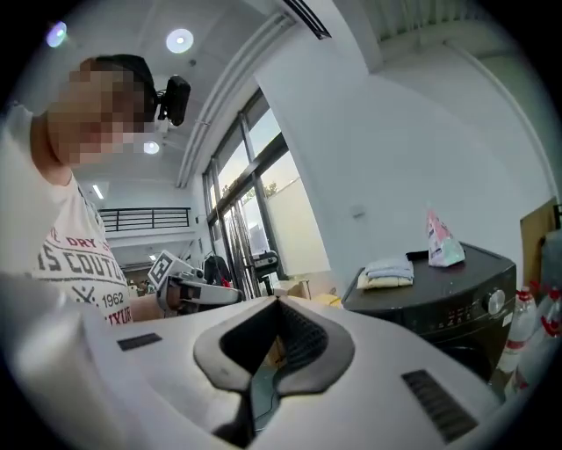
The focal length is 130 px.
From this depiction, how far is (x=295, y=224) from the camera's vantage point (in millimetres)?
1753

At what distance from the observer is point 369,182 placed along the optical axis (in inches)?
34.54

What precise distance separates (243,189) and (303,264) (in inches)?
69.35

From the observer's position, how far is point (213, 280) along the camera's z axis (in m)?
2.546

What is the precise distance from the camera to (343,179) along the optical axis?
1007mm

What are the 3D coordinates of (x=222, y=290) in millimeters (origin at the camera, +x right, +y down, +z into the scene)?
(-94, 99, 194)

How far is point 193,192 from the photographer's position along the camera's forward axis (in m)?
3.766

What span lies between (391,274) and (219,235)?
3.508 meters

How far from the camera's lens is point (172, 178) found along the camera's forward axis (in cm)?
365.6

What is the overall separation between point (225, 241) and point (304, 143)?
2.638 metres

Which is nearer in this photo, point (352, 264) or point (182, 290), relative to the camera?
point (182, 290)

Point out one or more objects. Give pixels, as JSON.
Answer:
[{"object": "machine", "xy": [449, 298]}]

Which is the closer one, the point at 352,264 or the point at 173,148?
the point at 352,264

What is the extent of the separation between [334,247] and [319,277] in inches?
24.73

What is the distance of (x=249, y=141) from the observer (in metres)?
2.300

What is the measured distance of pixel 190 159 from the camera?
3251mm

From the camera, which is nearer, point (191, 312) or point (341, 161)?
point (191, 312)

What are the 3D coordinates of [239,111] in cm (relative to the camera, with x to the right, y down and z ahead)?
(-96.4, -275.4, 241.7)
